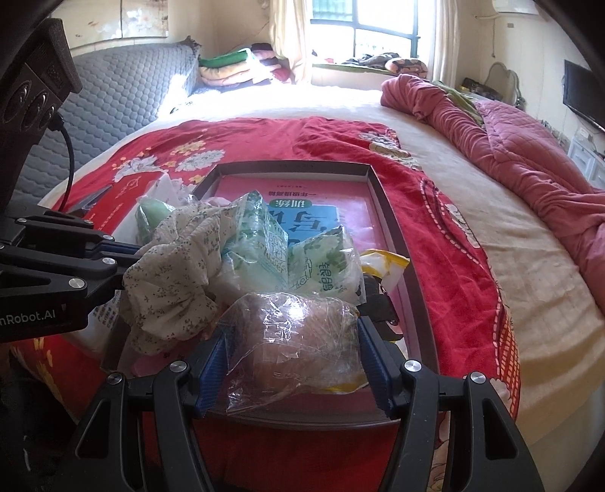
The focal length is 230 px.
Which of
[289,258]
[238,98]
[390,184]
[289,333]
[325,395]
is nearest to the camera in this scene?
[289,333]

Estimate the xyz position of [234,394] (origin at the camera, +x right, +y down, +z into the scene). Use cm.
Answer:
(-2.8, 6.0, 9.0)

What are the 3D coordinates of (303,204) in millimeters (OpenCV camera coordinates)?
(7, -67, 278)

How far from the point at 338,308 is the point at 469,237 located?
219 millimetres

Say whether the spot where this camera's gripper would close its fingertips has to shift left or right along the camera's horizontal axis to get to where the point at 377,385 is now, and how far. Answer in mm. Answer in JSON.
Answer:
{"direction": "right", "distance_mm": 30}

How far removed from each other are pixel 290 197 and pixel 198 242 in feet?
0.67

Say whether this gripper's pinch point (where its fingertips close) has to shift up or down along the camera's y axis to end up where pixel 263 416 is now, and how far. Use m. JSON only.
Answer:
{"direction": "down", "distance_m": 0.051}

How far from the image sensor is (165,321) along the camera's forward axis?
0.10m

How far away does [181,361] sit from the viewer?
0.08m

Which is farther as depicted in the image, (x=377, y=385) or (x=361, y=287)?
(x=361, y=287)

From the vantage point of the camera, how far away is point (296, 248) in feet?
0.54

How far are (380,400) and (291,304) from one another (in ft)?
0.19

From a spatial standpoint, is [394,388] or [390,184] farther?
[390,184]

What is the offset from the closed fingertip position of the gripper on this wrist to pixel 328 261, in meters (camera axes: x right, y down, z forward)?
(0.018, -0.035, 0.013)

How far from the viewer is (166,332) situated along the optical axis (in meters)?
0.10

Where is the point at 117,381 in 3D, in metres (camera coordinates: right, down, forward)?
(-0.065, 0.044, 0.056)

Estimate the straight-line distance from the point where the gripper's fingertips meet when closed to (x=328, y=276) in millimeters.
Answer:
33

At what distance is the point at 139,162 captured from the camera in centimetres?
47.7

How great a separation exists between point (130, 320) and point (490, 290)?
0.959 feet

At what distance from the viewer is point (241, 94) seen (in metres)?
1.18

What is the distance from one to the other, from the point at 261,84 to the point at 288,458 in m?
2.10

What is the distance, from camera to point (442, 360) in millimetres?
132

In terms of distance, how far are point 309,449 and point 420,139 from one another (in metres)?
0.71

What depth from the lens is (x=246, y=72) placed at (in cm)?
138.1

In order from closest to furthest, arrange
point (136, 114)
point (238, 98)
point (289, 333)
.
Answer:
point (289, 333), point (136, 114), point (238, 98)

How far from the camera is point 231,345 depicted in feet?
0.32

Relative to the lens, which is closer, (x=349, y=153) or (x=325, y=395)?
(x=325, y=395)
